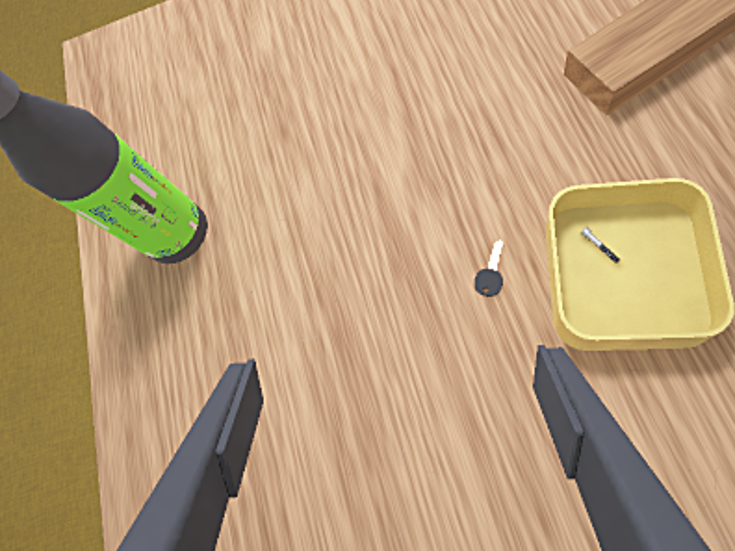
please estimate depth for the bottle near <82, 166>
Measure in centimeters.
33.1
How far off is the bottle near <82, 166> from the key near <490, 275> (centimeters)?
27.7
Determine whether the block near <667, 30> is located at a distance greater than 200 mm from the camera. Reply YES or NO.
YES
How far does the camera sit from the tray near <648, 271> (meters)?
0.353
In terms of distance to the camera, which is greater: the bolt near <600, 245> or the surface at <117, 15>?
surface at <117, 15>
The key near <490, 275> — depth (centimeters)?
37.9
